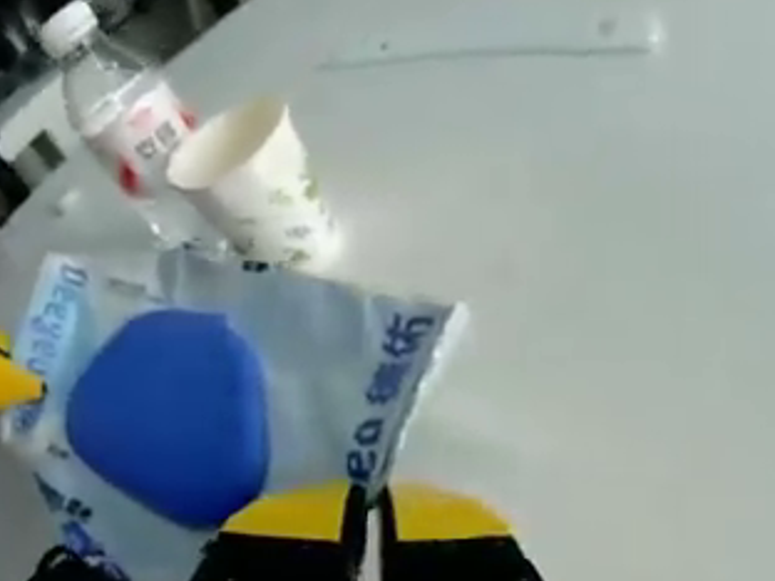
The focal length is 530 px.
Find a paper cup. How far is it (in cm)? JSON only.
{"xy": [232, 147], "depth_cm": 26.4}
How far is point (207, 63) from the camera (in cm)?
68.8
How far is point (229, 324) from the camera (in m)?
0.184
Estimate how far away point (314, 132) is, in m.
0.387
